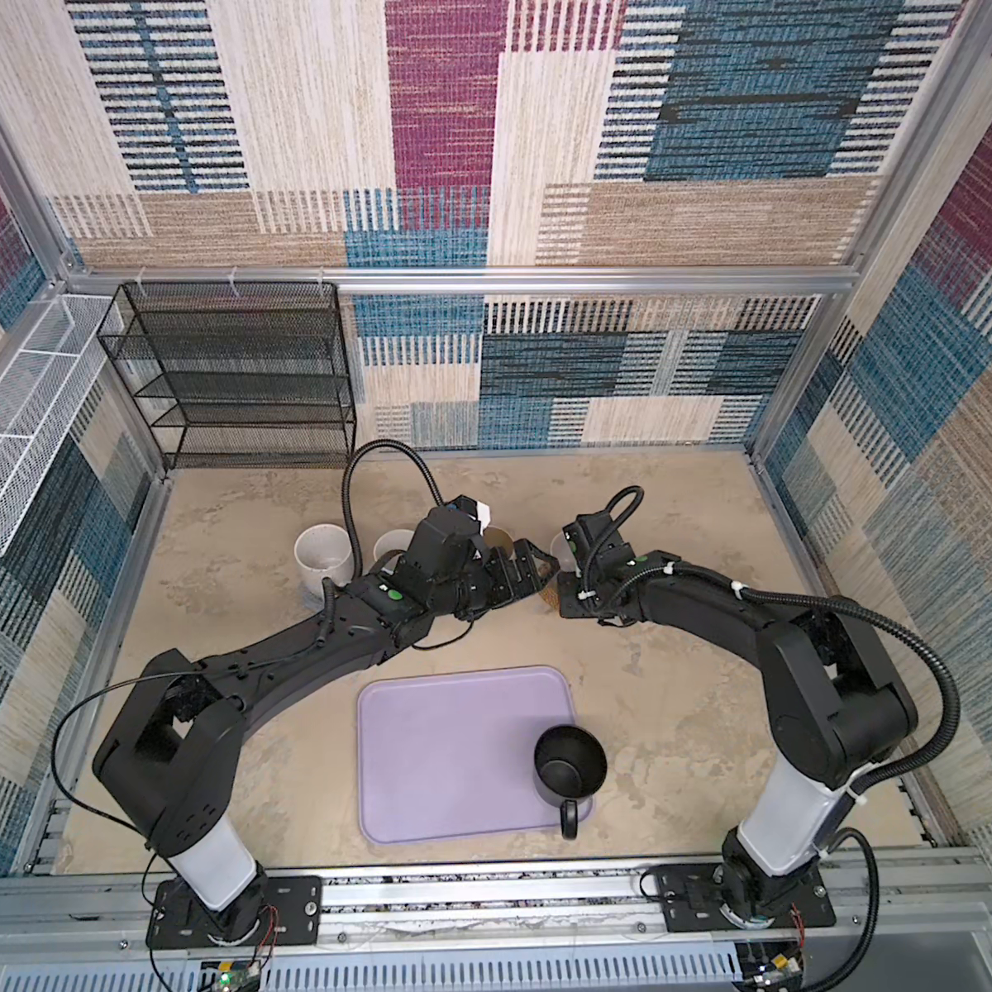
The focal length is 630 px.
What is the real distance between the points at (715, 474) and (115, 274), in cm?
108.1
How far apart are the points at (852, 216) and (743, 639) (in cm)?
73.0
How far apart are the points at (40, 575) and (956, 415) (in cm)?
124.8
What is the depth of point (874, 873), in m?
0.721
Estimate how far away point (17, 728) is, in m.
0.846
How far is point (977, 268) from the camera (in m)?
0.755
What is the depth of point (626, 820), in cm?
81.8
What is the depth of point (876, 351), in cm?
93.2
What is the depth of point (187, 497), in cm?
118.2
